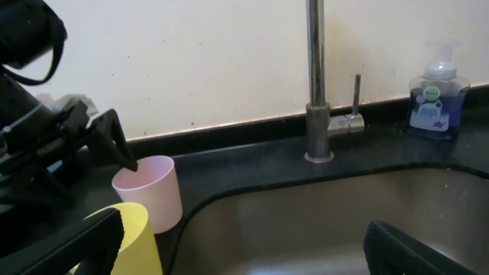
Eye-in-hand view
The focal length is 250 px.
Q: Answer with one object name: which is farther from the gripper's fingertips, the pink cup or the chrome tap?
A: chrome tap
Q: Should the gripper translate right or left in the image frame to decrease separation from the soap bottle?
A: right
Q: Measured from the pink cup, is the soap bottle up or down in the camera frame?
A: up
Q: Does a 0.26 metres forward stroke of the gripper carry the fingertips past the soap bottle? True or false?
A: false
